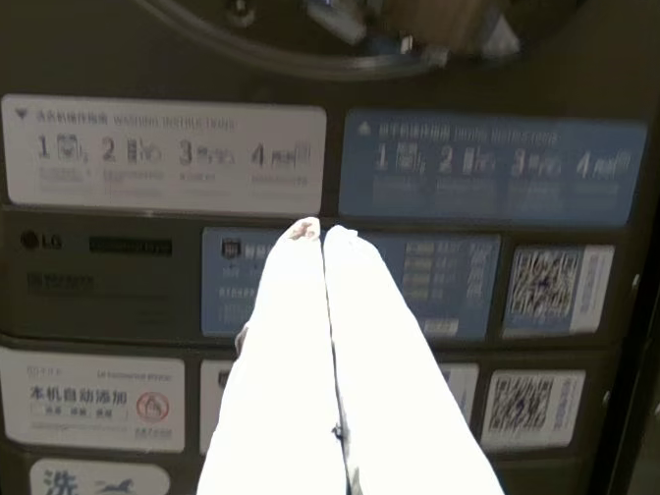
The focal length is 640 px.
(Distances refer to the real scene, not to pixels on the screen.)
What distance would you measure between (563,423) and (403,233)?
289mm

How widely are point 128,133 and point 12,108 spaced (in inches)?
4.05

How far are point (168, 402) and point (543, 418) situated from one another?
39.5cm

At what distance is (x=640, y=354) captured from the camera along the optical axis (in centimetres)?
73.6

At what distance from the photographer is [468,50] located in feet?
1.93

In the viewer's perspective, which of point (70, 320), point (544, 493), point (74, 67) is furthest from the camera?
point (544, 493)

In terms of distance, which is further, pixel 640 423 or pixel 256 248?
pixel 640 423

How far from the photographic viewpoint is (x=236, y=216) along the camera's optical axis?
0.59 meters

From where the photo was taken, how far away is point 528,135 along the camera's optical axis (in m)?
0.61

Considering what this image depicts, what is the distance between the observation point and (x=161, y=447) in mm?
644

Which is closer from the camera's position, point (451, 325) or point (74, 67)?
point (74, 67)

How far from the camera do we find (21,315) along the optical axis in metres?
0.60

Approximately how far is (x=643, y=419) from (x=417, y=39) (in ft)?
1.58

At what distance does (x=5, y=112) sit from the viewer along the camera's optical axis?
1.797ft

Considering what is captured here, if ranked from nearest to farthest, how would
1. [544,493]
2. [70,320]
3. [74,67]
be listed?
1. [74,67]
2. [70,320]
3. [544,493]

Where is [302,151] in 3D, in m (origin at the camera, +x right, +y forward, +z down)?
(-0.026, 0.582, -0.084)

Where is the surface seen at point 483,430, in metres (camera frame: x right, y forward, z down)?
(0.161, 0.693, 0.195)

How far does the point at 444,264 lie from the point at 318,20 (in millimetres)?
250

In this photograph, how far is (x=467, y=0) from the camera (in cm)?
57.3

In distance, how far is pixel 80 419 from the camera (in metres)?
0.63

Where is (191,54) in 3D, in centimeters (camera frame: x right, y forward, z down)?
(-11.9, 55.2, -16.4)

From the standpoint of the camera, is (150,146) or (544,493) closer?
(150,146)

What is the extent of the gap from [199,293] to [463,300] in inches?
10.03
